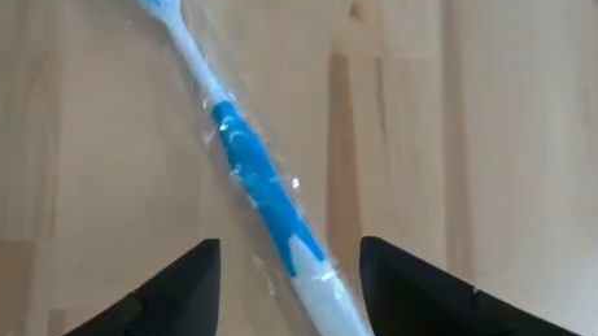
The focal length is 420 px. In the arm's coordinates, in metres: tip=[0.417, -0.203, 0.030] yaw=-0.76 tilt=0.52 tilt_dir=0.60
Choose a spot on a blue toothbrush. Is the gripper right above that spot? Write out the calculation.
Blue toothbrush: at (256, 187)
Spot straight below the gripper: (278, 248)
Gap right in the image: about -0.008 m
Gap up in the image: about 0.020 m
Image right, in the arm's axes = (cos(yaw), sin(yaw)) = (cos(-0.76), sin(-0.76)) = (0.725, -0.689)
Image up, in the arm's axes = (-sin(yaw), cos(yaw)) = (0.689, 0.725)
Move = gap right * image right + gap up * image up = -0.008 * (0.725, -0.689) + 0.020 * (0.689, 0.725) = (0.008, 0.020) m
Target = tip + move = (0.417, -0.203) + (0.008, 0.020) = (0.425, -0.183) m
Length of the move = sqrt(0.008^2 + 0.020^2) = 0.022 m
Lined up (within 0.02 m)? 0.022 >= 0.02, so no
